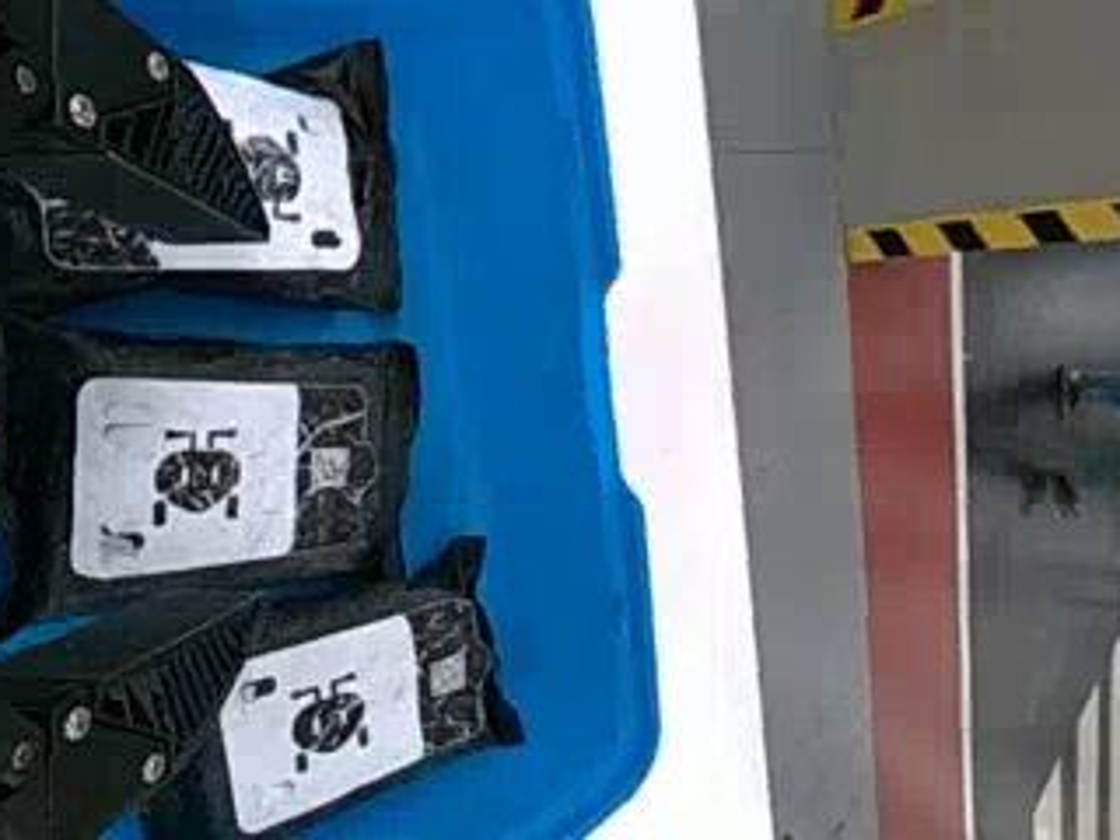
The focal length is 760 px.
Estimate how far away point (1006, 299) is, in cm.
326.0
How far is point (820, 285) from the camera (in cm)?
209.6
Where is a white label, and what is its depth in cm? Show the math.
Location: (187, 446)
Endpoints: (76, 477), (297, 485)
Size in pixels = √((297 − 76)² + (485 − 477)²) = 221 px
Real size ≈ 6.3 cm
Distance = focal length × real size / size in pixels = 760 × 6.3 / 221 = 21.7 cm
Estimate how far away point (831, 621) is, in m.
2.241
